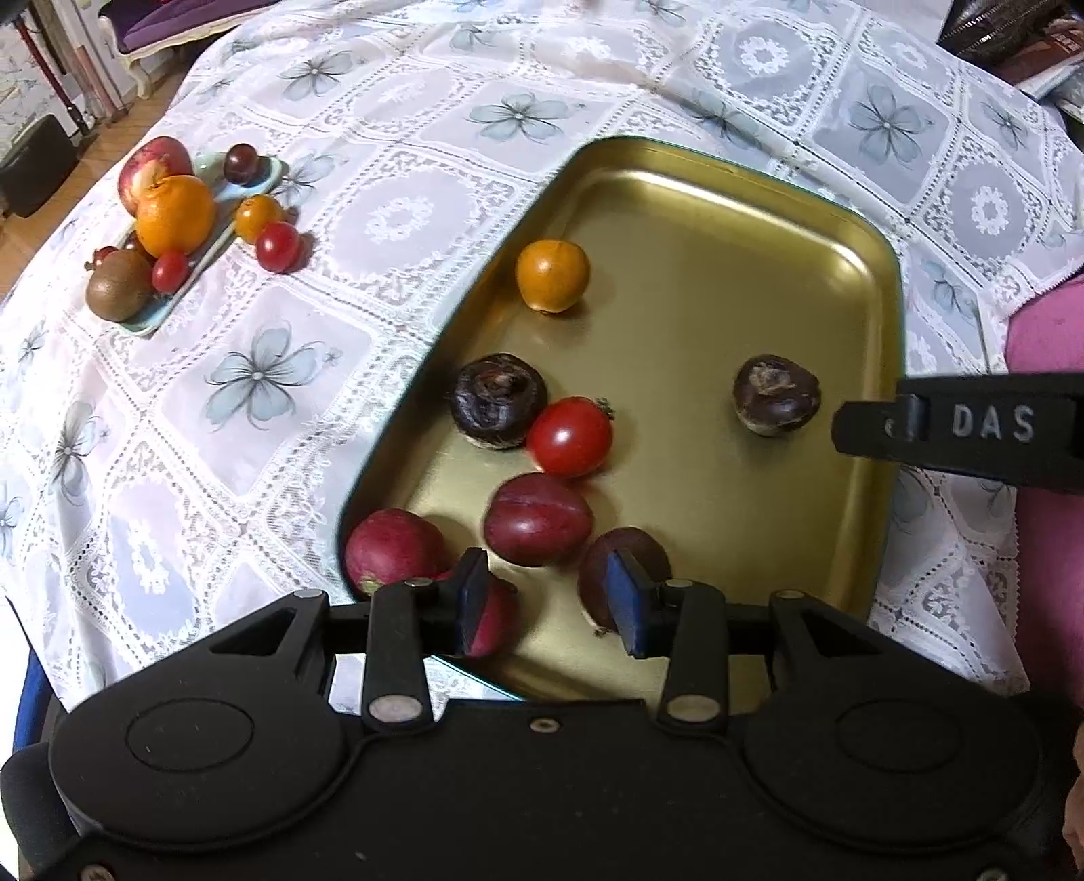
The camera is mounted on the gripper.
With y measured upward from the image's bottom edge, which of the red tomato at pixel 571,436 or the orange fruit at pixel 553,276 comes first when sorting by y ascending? the red tomato
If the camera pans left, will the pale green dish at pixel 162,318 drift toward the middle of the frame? yes
